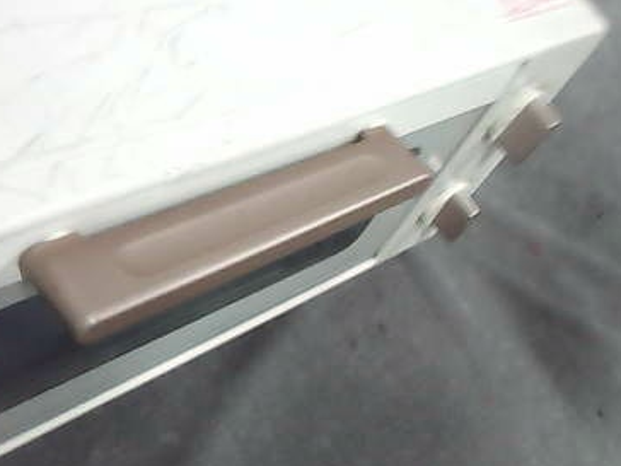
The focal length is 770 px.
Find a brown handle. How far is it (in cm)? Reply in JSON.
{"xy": [108, 280], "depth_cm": 20.3}
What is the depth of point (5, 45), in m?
0.208
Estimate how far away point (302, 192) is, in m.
0.246
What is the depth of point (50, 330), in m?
0.255
